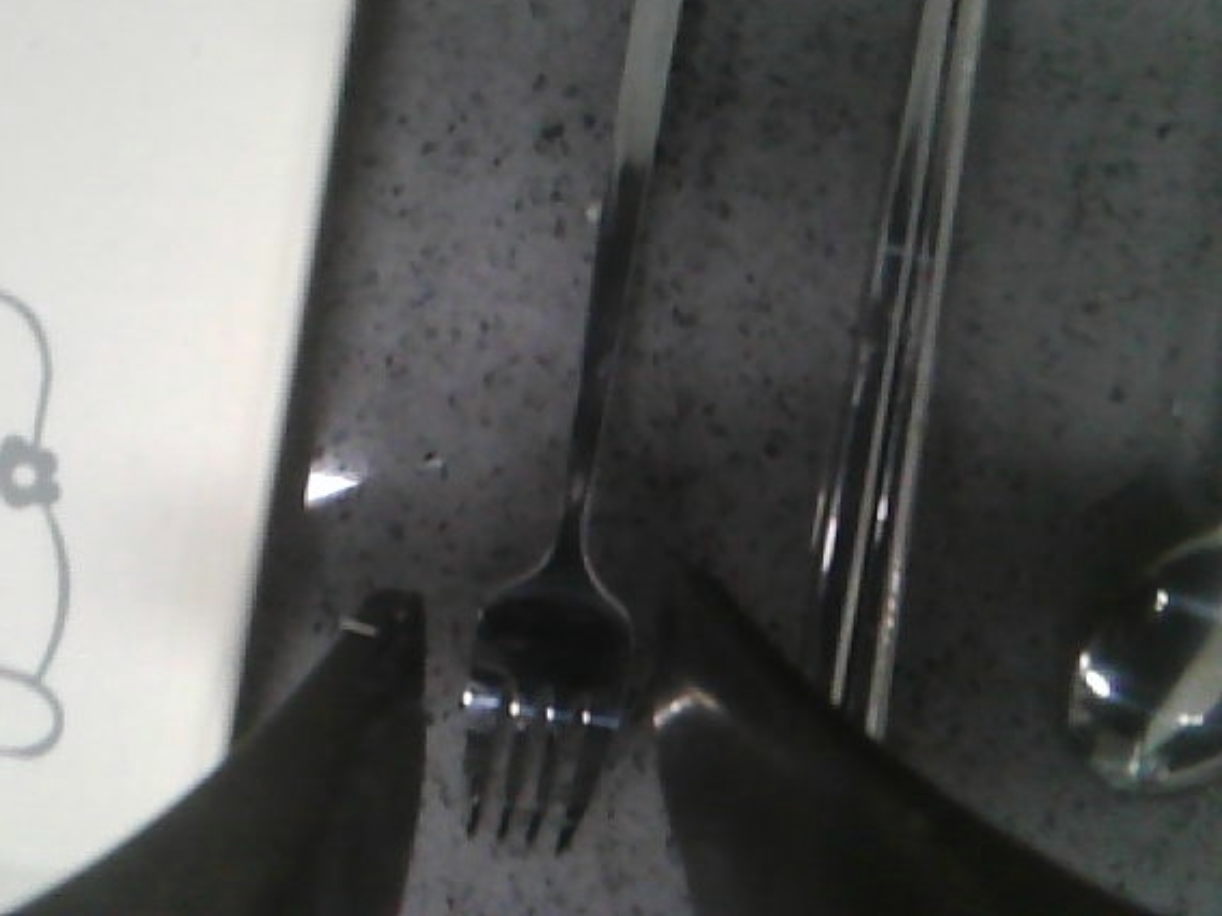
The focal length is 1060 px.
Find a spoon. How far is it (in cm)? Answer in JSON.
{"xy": [1156, 682], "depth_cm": 17.1}
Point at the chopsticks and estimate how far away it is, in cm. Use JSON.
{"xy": [910, 313], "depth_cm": 16.9}
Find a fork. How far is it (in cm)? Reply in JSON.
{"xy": [557, 628], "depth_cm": 16.6}
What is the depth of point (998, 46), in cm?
16.8
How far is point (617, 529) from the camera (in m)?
0.17
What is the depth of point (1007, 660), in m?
0.17
